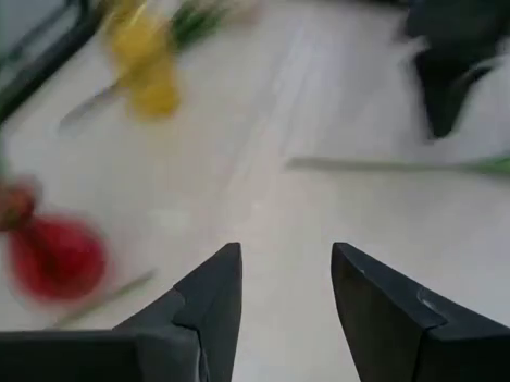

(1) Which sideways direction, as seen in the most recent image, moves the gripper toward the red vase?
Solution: Left
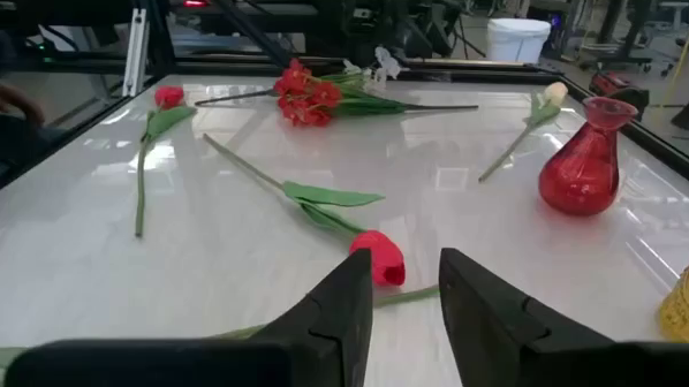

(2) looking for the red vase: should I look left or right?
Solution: Right
